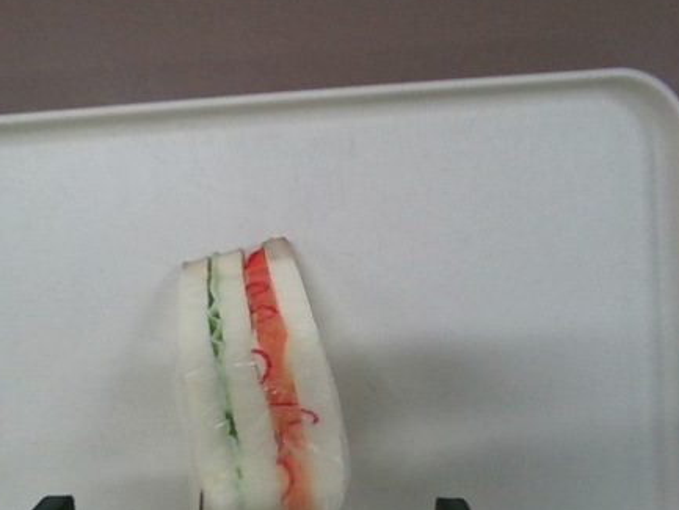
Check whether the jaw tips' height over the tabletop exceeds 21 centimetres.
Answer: no
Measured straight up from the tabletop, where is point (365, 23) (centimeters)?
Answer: 0.0
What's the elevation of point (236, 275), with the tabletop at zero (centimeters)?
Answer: 2.4
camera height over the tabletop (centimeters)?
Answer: 26.3
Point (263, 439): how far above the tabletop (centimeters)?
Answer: 8.2
